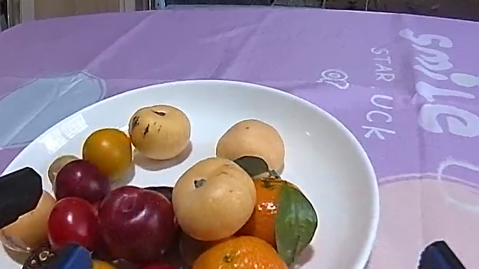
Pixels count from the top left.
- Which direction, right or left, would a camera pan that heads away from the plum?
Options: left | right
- right
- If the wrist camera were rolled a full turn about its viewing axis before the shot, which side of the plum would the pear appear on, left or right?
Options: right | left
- right
